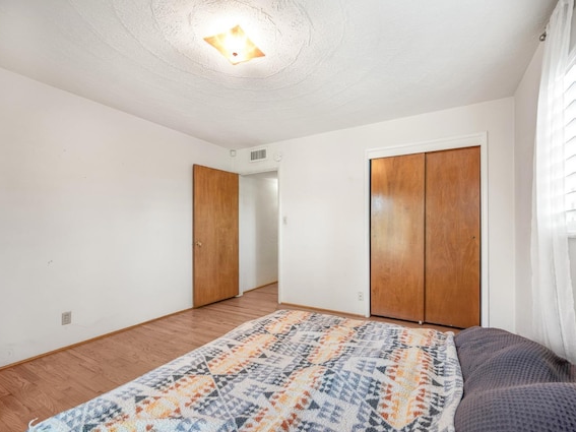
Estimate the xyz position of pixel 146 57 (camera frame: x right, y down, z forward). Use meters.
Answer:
(-1.08, -1.21, 2.07)

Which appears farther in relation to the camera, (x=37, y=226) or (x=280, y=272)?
(x=280, y=272)

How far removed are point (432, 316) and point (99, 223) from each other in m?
3.87

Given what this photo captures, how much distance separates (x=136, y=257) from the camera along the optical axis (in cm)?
327

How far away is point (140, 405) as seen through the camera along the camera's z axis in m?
0.97

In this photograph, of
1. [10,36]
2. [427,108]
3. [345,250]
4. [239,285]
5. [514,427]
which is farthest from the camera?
[239,285]

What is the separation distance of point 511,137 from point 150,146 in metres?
4.10

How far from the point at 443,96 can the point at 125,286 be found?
13.3 ft

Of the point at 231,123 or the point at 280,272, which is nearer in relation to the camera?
the point at 231,123

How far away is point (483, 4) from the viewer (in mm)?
1513

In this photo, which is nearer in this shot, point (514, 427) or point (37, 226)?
point (514, 427)

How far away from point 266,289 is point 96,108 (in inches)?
147

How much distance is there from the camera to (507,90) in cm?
250

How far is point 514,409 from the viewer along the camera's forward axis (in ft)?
2.35

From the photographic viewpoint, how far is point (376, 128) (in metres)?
3.36

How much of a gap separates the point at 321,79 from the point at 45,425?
260 centimetres

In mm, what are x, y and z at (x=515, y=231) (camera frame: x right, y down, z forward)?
(2281, 153, 2565)

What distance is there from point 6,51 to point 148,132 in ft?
4.54

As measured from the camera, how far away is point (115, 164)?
3.08 metres

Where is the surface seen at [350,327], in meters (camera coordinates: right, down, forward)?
(0.41, 0.73, 1.71)

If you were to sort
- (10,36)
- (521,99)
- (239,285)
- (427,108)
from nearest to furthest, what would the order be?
(10,36) → (521,99) → (427,108) → (239,285)

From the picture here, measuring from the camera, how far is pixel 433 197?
303 centimetres

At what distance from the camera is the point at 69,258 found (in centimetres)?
270
